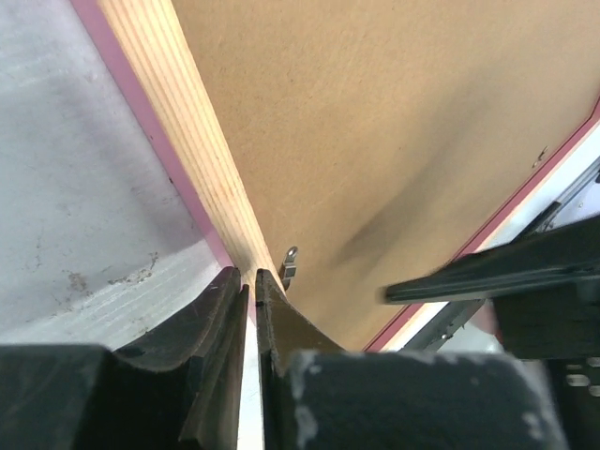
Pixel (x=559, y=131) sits 416mm from the camera.
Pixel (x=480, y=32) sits 211mm from the camera.
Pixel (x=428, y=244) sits 329mm from the camera.
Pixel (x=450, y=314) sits 539mm from the camera.
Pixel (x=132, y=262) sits 139mm from the camera.
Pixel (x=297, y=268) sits 206mm from the camera.
